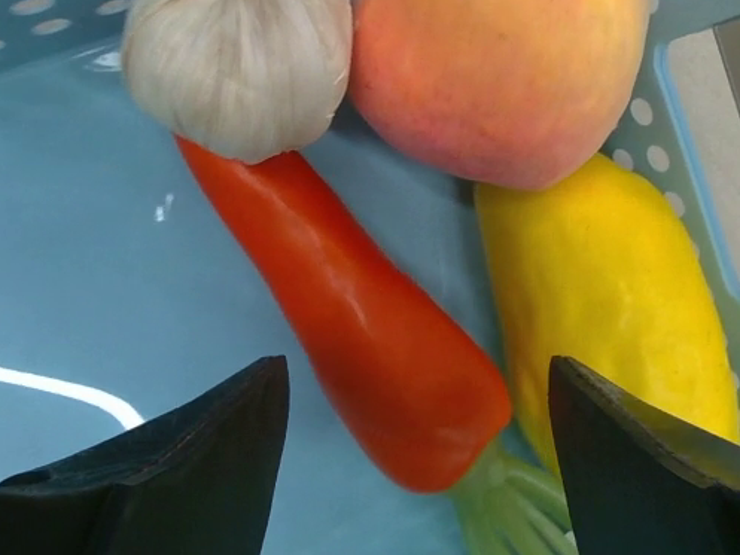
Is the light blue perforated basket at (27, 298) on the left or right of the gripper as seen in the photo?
Left.
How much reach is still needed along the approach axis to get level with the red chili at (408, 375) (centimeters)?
Approx. 0.6 cm.
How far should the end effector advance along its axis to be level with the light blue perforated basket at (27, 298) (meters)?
Approx. 0.026 m.
